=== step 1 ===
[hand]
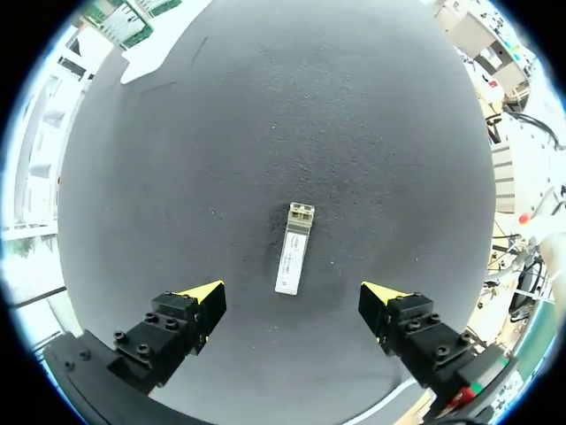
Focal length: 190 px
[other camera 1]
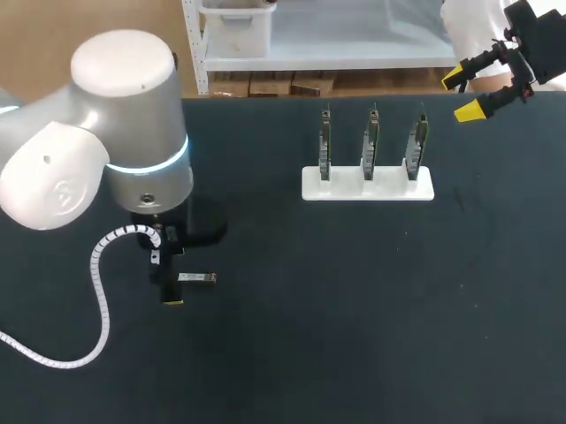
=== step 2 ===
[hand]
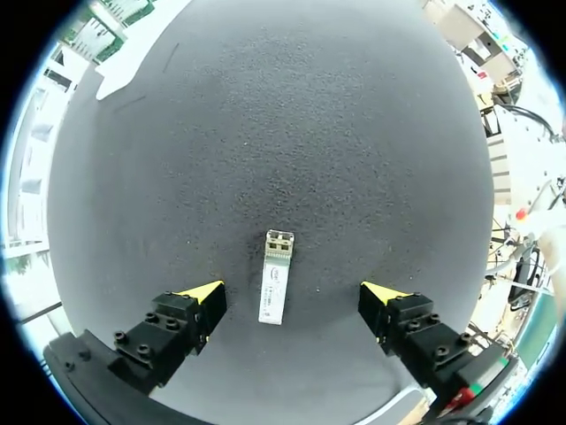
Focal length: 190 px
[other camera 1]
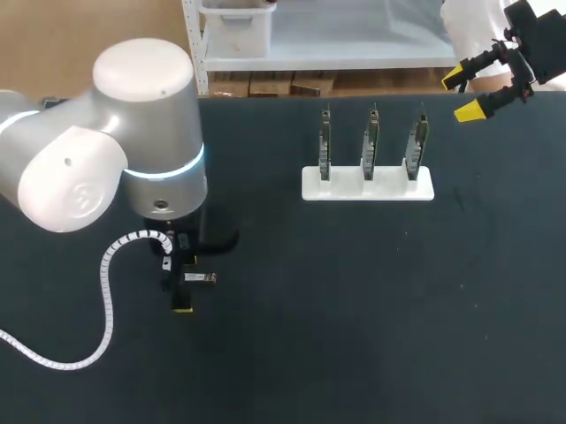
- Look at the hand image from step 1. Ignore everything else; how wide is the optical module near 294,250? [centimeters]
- 1.3 cm
